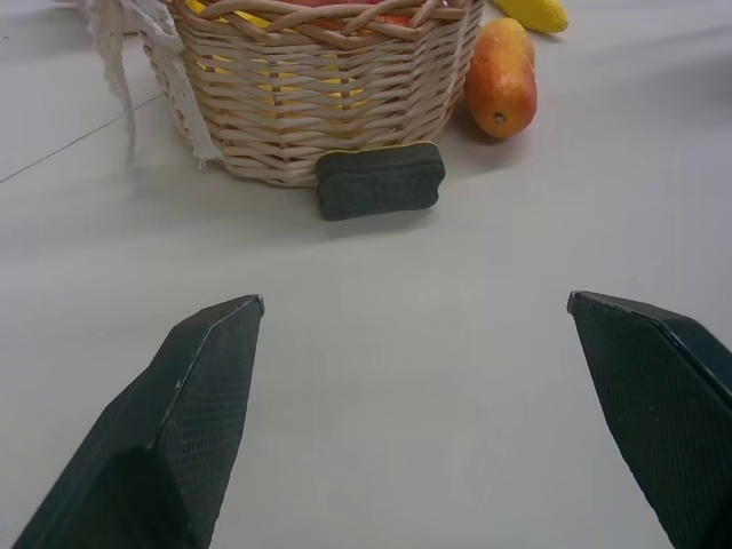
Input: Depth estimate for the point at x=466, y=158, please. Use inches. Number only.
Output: 11.7
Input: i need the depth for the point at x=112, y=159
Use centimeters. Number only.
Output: 28.6
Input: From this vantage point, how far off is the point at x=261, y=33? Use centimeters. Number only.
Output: 19.7
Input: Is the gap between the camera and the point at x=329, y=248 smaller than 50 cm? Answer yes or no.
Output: yes
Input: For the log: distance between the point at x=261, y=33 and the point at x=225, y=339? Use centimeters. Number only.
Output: 16.8
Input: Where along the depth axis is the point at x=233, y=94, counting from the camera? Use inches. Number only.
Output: 9.0
